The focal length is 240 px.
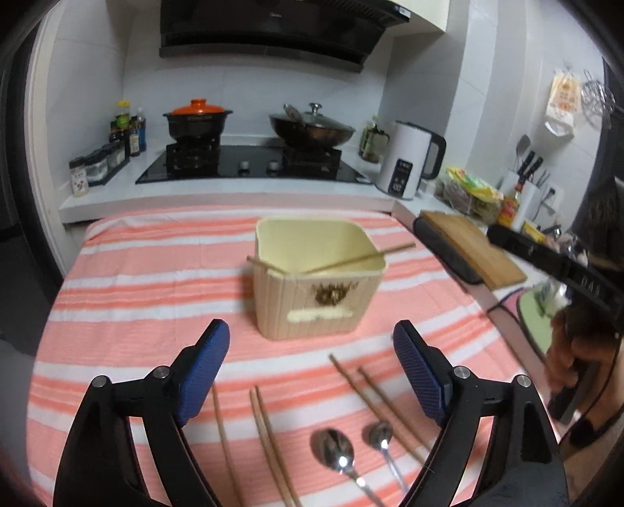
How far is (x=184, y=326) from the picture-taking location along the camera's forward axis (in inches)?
11.93

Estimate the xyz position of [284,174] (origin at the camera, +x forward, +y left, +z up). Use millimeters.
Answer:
(690, 76, 250)

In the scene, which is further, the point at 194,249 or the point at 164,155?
the point at 164,155

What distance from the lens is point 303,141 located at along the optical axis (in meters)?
0.736

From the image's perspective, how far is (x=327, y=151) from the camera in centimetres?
81.6

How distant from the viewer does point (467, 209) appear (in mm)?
725

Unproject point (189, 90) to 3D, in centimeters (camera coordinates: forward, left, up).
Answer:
(75.1, 51.4, 71.6)

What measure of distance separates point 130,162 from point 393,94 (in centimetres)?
119.1

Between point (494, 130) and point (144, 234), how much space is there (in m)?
1.192

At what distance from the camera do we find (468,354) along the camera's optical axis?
0.337 m

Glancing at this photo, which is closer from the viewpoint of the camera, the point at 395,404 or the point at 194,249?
the point at 395,404

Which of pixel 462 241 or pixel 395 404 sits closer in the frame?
pixel 395 404

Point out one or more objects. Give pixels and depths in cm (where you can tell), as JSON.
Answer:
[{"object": "wooden cutting board", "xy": [474, 246], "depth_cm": 50.7}, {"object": "stove", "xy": [250, 164]}, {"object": "cream utensil holder", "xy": [318, 279], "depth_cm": 25.8}, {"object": "white kettle", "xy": [410, 160], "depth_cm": 63.8}]

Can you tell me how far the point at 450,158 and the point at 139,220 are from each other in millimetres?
1046

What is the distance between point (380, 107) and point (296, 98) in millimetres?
445

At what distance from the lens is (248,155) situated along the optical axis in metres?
0.799

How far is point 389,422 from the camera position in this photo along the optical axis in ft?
0.734

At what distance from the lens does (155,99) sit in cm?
71.4
